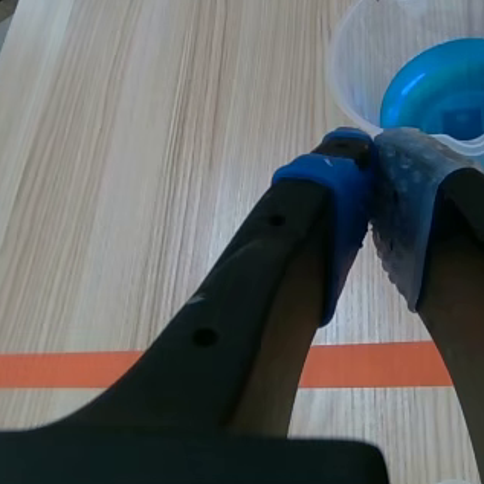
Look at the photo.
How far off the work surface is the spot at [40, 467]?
23.8 centimeters
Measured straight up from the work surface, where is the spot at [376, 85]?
4.5 centimeters
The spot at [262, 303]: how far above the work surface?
21.3 centimeters
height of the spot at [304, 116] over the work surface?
0.0 centimeters
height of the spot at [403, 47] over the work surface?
4.8 centimeters
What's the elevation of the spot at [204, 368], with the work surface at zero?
22.0 centimeters
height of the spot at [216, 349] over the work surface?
21.8 centimeters
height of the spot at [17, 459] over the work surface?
23.9 centimeters
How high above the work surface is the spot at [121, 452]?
23.5 centimeters
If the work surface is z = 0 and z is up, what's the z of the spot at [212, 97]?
0.0 centimeters
